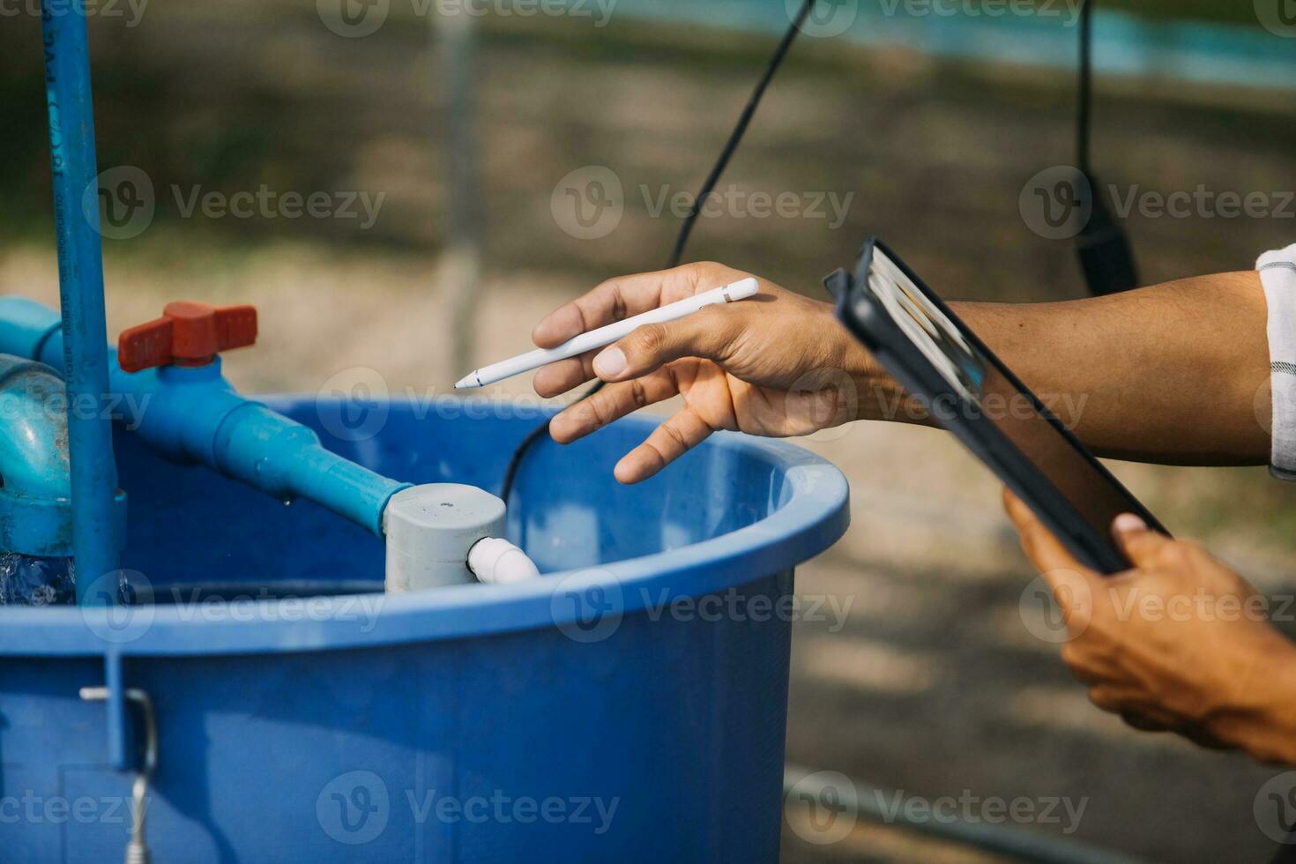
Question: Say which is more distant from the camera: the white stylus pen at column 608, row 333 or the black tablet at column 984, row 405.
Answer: From the camera's viewpoint, the farther of the white stylus pen at column 608, row 333 and the black tablet at column 984, row 405 is the white stylus pen.

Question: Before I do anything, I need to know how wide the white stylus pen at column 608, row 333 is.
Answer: The white stylus pen at column 608, row 333 is approximately 0.9 centimetres in width.

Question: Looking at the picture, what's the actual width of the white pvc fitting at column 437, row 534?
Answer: From the image, the width of the white pvc fitting at column 437, row 534 is estimated at 5.8 centimetres.

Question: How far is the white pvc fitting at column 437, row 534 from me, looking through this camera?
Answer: The estimated depth of the white pvc fitting at column 437, row 534 from the camera is 95.2 centimetres.

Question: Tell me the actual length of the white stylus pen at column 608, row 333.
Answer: At its longest, the white stylus pen at column 608, row 333 measures roughly 17.5 centimetres.

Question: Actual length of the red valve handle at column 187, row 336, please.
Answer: The object referred to as the red valve handle at column 187, row 336 is roughly 7.7 centimetres long.

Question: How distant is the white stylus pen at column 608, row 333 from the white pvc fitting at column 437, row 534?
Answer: The distance from the white pvc fitting at column 437, row 534 to the white stylus pen at column 608, row 333 is 17.6 centimetres.

